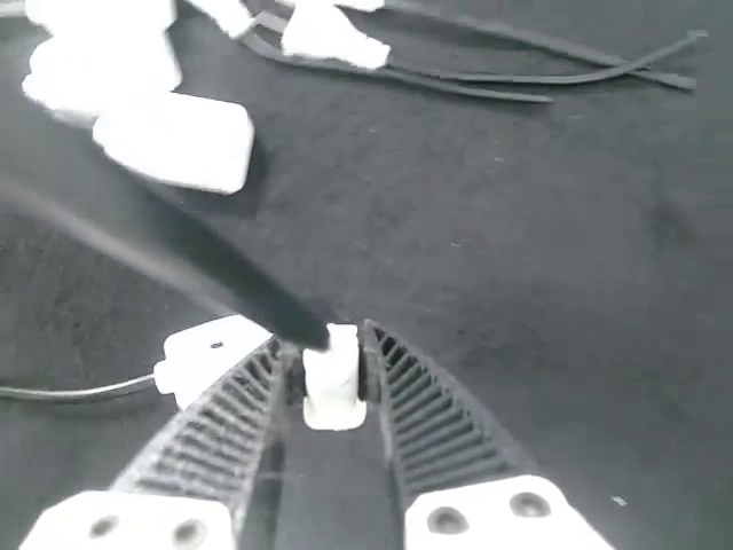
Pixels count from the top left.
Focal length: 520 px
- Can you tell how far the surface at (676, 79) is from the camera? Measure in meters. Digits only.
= 0.21
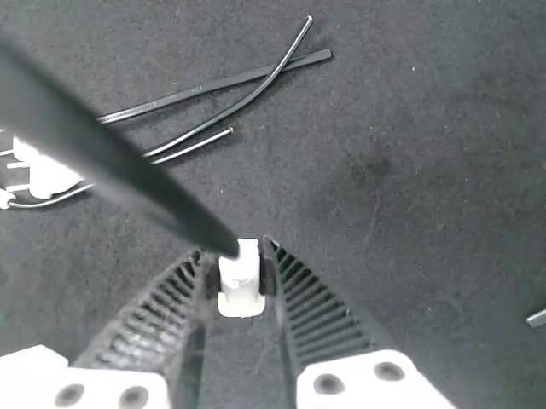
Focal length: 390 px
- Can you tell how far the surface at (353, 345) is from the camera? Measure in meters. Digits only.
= 0.08
